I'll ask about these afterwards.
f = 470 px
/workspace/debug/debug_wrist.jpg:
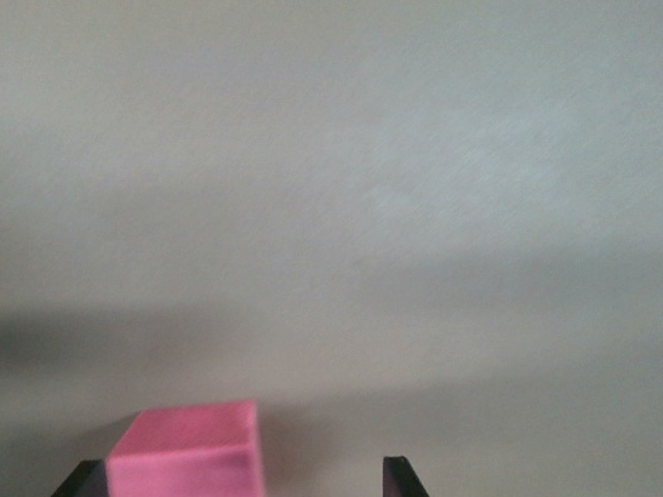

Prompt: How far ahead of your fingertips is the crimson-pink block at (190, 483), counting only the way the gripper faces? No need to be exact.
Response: About 0.02 m along the axis.

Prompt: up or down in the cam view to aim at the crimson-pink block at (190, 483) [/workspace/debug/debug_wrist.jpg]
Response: That's a move down.

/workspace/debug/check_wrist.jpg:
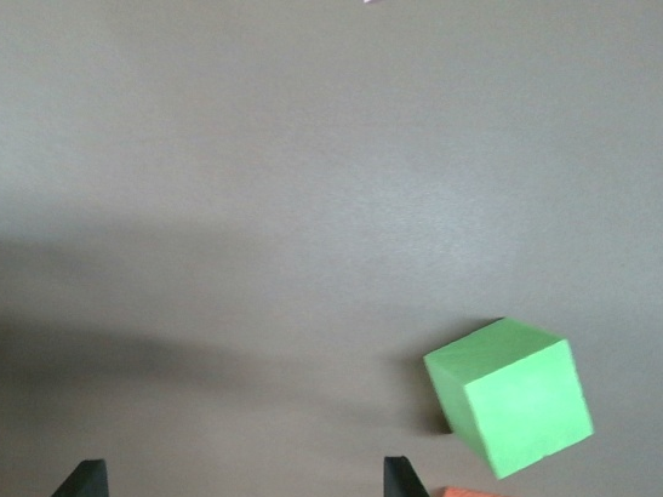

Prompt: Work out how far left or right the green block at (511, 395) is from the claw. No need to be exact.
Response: Around 0.14 m right.

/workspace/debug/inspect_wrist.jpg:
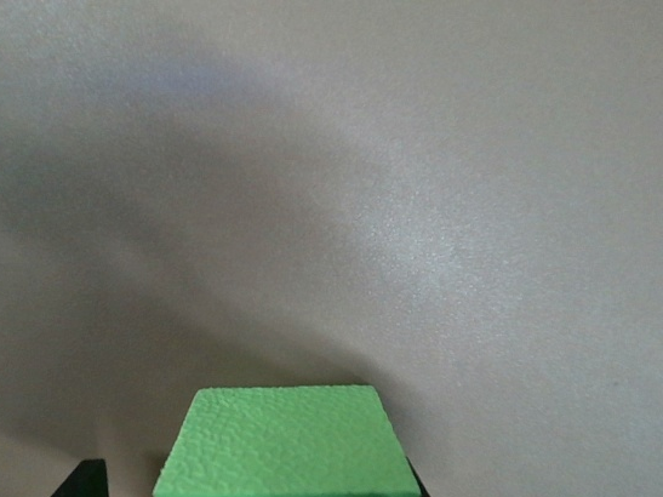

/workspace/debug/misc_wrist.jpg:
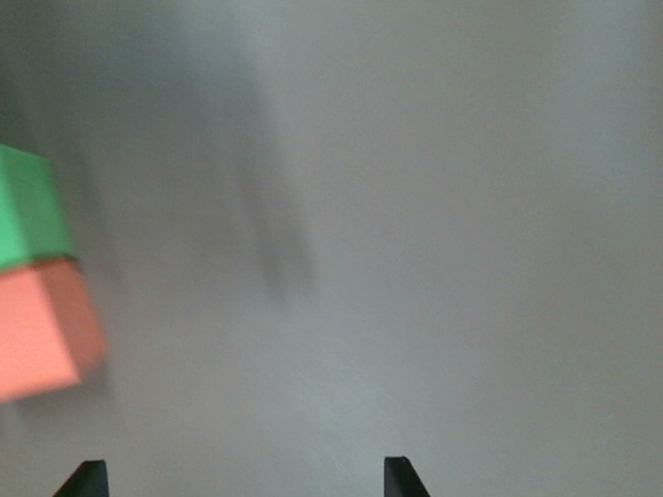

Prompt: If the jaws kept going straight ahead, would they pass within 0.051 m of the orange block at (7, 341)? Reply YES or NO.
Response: NO

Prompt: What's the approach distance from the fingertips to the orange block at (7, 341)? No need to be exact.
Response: Looks like 0.07 m.

